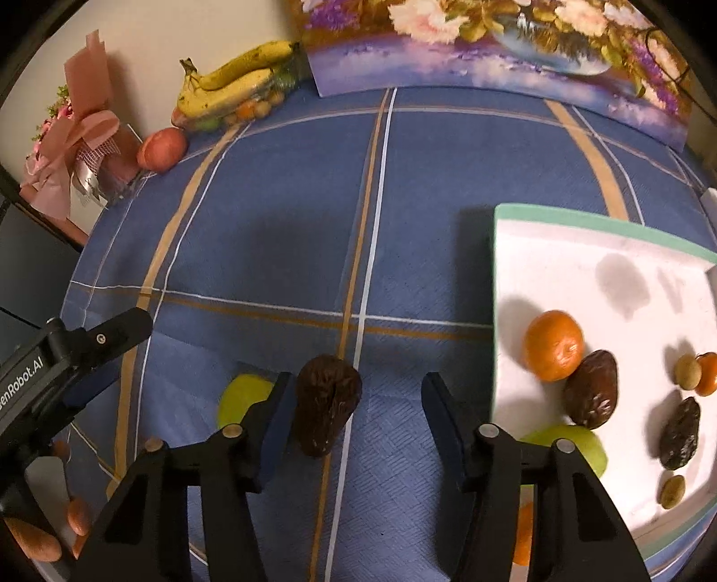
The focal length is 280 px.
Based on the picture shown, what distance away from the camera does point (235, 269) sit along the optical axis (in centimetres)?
20.2

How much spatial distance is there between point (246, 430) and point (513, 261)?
0.166 meters

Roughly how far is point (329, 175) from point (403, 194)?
6.9 centimetres

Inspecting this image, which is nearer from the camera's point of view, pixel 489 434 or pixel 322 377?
pixel 489 434

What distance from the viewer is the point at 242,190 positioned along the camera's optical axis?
23.5 cm

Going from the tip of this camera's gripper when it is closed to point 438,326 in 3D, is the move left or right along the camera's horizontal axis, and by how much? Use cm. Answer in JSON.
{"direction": "right", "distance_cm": 4.5}

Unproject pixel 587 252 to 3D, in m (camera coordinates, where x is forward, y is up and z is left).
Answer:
(0.137, 0.038, -0.159)

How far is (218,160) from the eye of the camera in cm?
27.5

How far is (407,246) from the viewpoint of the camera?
0.172m

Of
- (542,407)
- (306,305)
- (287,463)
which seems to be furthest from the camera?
(306,305)

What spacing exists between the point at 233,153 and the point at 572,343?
0.369 metres

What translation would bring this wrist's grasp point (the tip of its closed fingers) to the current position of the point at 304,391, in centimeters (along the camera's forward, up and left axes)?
(0.2, -0.5, 2.8)

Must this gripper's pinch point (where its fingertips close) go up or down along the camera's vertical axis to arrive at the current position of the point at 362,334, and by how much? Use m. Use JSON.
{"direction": "up", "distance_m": 0.021}

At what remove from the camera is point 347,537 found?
0.118 metres

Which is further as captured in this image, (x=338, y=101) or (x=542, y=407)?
(x=338, y=101)

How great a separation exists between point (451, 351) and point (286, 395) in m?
0.092

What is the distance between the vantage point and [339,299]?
0.172 meters

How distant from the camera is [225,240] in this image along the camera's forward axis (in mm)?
217

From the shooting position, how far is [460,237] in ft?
0.543

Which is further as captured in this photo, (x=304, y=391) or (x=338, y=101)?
(x=338, y=101)

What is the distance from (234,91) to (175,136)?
12.8 cm

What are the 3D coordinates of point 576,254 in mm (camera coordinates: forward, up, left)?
(139, 36, -149)

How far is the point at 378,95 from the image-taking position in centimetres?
25.1

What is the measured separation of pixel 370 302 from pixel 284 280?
6.4cm

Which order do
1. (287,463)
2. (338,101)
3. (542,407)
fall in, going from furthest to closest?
(338,101) > (287,463) > (542,407)

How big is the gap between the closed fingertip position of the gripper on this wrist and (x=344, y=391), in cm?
0.9

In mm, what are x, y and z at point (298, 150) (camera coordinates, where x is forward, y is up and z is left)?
(237, 156, 58)
